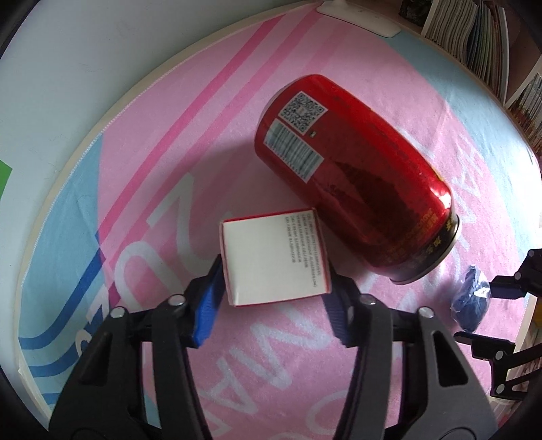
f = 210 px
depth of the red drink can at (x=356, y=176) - 7.9 centimetres
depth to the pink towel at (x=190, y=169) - 14.8 centimetres
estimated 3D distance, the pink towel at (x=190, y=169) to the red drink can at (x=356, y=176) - 12.0 centimetres
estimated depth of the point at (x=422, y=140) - 15.1 centimetres
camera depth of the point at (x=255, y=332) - 11.4 centimetres
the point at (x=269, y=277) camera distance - 8.5 centimetres
